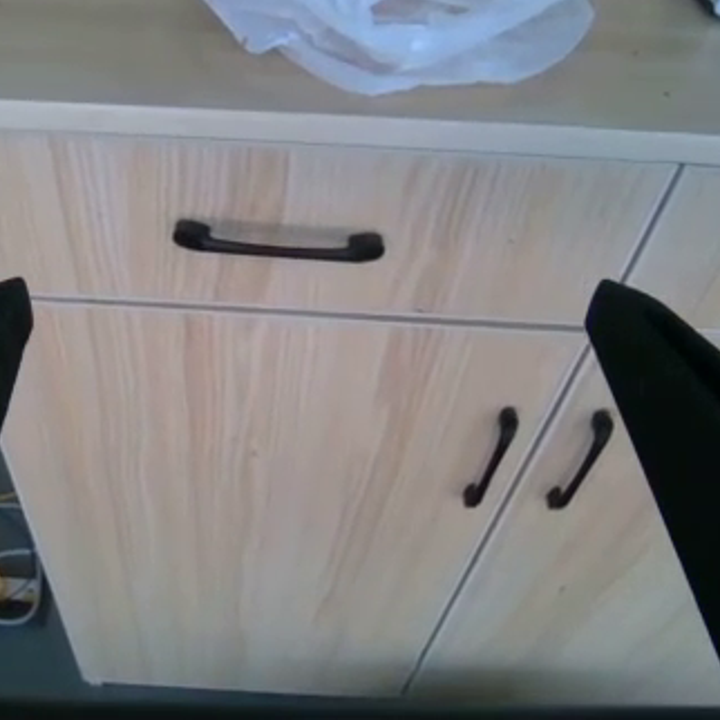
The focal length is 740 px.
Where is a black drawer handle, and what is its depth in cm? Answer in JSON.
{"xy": [278, 244], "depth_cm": 45.5}
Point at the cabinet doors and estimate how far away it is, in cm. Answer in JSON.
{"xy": [285, 519], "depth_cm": 68.3}
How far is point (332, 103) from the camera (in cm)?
40.0
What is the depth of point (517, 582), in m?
0.759
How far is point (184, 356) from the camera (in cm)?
52.8
